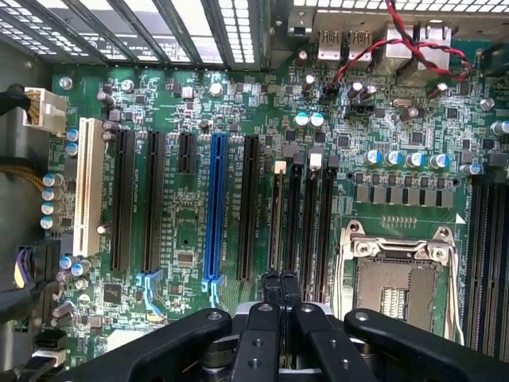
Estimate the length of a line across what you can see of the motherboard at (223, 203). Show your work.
Physical span ≈ 26.9 cm
Edges: (53, 214), (472, 188)
Apparent span = √((472 - 53)² + (214 - 188)²) = 420 px
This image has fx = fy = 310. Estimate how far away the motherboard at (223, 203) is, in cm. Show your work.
Depth = focal length · physical span / apparent span = 310 · 26.9 / 420 = 19.9 cm
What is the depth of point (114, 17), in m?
0.147
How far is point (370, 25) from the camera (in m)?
0.171
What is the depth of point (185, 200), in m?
0.203
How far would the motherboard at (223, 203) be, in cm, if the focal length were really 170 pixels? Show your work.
Depth = focal length · physical span / apparent span = 170 · 26.9 / 420 = 10.9 cm
